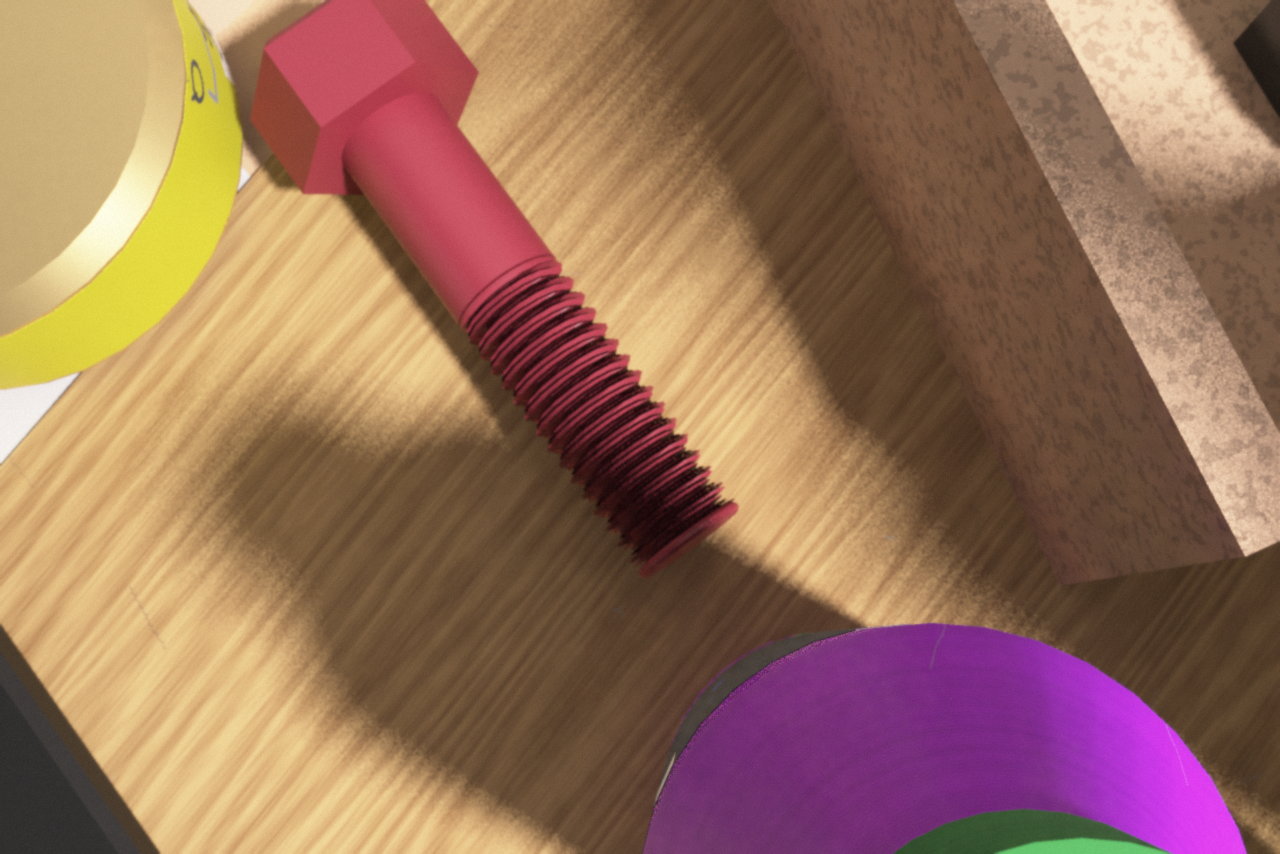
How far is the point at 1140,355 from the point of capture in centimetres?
14.8

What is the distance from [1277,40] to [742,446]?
0.365ft

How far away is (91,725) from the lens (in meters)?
0.221

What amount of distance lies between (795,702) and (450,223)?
4.64 inches

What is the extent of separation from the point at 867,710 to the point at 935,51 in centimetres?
9.7

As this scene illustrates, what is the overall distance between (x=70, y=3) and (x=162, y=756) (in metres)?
0.123

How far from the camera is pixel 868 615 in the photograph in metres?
0.219

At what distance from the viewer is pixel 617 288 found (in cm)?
23.0

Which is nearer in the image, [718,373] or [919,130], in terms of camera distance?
[919,130]

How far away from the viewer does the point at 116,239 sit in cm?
20.1

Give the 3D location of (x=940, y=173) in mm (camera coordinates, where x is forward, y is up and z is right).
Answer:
(187, 36, 43)

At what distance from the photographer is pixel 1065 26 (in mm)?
231

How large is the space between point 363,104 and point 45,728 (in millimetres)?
113

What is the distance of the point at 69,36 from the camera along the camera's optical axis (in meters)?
0.204

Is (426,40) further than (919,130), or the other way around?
(426,40)

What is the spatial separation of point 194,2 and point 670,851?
0.640 feet

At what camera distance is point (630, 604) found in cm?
22.1

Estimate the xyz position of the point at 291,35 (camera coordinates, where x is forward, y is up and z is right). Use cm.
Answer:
(20.6, 6.2, -5.5)

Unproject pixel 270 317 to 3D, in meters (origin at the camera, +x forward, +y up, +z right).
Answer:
(0.232, 0.019, -0.065)

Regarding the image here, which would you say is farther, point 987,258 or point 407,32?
point 407,32

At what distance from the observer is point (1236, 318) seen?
0.725ft
